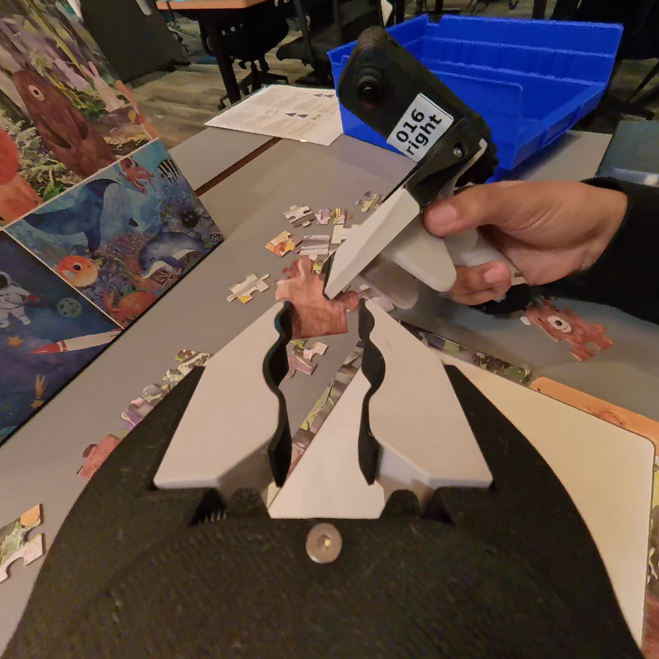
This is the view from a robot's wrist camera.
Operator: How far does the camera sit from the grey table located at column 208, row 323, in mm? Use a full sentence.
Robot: The camera sees the grey table located at column 208, row 323 at a depth of 290mm.
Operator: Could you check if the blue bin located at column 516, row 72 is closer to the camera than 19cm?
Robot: nope
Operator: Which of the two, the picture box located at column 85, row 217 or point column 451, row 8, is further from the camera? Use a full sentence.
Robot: Between the picture box located at column 85, row 217 and point column 451, row 8, the object deeper in the scene is point column 451, row 8.
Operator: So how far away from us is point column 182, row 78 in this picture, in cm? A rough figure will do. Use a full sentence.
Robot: Relative to the camera, point column 182, row 78 sits at a depth of 340cm.
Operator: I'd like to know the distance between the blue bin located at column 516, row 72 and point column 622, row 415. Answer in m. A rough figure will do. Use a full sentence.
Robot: The distance separating the blue bin located at column 516, row 72 and point column 622, row 415 is roughly 0.49m.
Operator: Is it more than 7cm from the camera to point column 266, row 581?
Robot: nope
